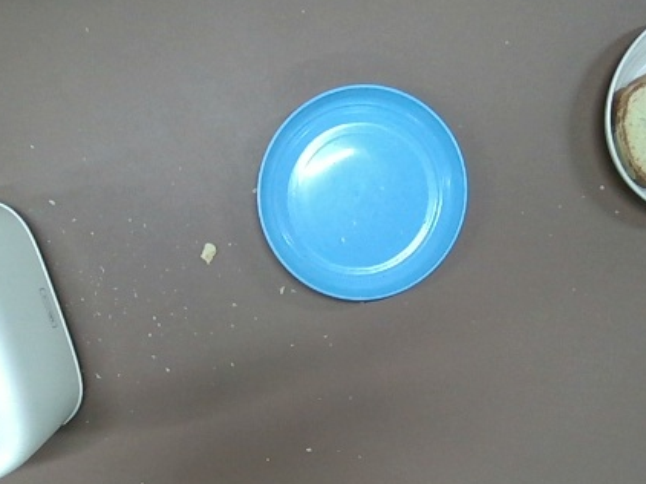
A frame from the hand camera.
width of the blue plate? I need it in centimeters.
19.8 cm

